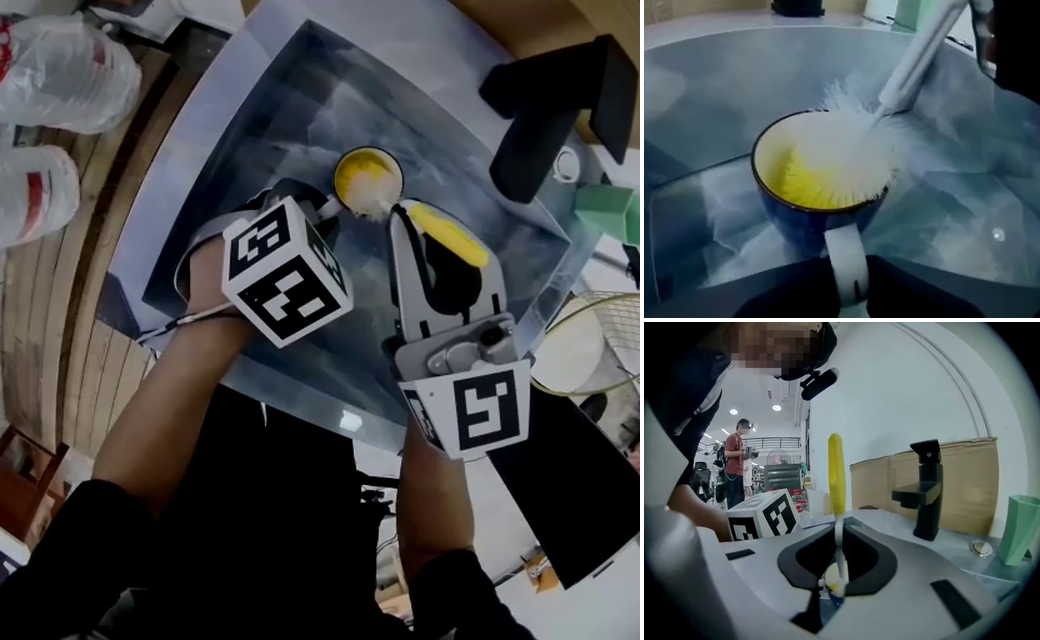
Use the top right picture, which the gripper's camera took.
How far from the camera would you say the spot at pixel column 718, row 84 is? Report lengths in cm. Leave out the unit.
14
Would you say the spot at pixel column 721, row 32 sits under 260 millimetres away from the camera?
yes
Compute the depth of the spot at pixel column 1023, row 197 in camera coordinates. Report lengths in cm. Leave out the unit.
21
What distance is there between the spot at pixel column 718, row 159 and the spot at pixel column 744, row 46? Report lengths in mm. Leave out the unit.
118
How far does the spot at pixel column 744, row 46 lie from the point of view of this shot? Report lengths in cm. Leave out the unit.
13
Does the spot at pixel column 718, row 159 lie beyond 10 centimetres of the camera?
yes
